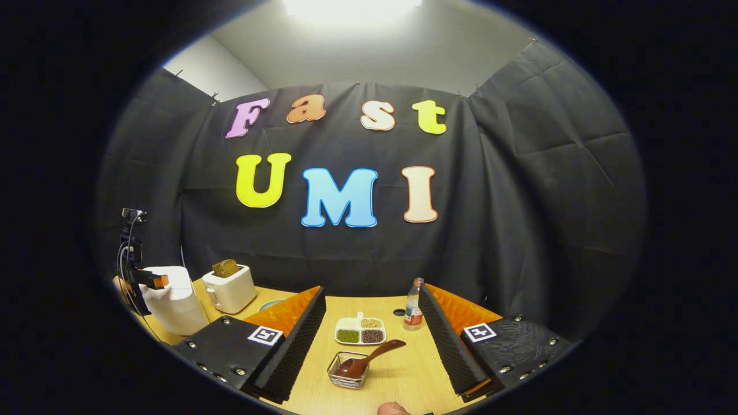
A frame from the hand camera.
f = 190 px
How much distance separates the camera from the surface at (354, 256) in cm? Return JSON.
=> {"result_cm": 83.3}
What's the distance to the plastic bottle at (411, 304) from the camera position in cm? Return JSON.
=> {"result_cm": 46.7}
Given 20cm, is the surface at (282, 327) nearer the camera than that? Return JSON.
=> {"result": true}
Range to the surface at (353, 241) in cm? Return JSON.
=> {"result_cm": 83.8}
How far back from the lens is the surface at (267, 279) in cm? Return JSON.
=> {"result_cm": 79.8}
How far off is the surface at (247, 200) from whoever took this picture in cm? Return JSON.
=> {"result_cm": 80.0}
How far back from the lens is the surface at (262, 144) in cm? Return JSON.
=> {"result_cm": 83.0}
